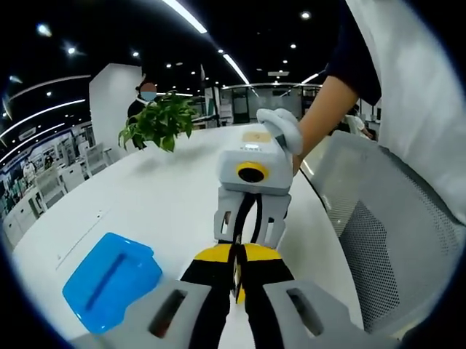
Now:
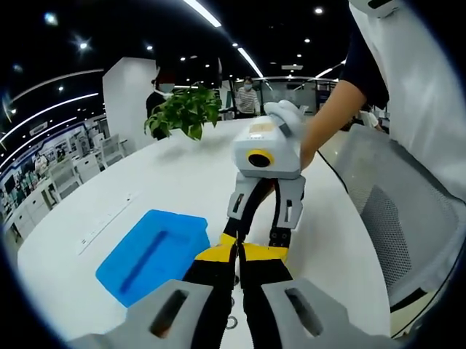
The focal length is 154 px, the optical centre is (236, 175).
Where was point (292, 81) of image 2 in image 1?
[278, 87]
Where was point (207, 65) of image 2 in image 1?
[192, 72]
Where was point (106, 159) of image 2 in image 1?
[91, 168]
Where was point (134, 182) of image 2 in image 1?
[107, 197]
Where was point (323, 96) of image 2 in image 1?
[309, 101]
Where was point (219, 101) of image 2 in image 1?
[196, 110]
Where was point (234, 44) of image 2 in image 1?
[220, 51]
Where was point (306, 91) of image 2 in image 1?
[292, 97]
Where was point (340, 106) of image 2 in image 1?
moved
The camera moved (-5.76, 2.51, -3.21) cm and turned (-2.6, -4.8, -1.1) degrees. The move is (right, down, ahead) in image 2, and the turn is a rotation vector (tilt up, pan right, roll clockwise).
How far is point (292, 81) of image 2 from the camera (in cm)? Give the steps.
In image 1: (278, 87)
Lens distortion: too large to triangulate
Depth ~ 464.8 cm
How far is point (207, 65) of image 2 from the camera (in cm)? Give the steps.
In image 1: (192, 72)
Lens distortion: too large to triangulate
Depth ~ 395.9 cm
